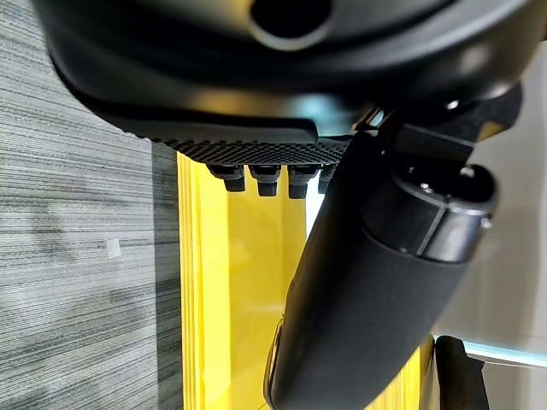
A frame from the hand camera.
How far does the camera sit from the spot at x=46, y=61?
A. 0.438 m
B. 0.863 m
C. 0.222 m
A. 0.438 m
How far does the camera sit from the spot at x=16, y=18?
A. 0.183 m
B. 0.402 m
B. 0.402 m
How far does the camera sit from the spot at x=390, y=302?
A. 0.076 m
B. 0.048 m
A. 0.076 m
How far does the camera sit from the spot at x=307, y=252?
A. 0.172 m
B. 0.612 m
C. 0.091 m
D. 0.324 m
C. 0.091 m
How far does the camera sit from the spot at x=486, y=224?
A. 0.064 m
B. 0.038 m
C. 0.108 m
A. 0.064 m
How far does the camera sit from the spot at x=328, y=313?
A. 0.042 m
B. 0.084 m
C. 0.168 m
B. 0.084 m
